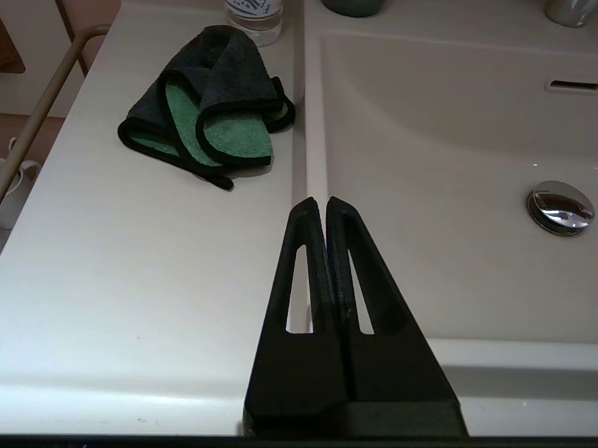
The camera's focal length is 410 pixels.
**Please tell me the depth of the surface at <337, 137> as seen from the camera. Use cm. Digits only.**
41.9

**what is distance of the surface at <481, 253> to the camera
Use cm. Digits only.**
40.5

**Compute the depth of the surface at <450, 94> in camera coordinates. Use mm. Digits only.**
464

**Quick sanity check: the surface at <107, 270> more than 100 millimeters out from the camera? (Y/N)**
Y.

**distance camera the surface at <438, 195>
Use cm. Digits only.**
44.3

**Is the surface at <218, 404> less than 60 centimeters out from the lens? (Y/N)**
Y.

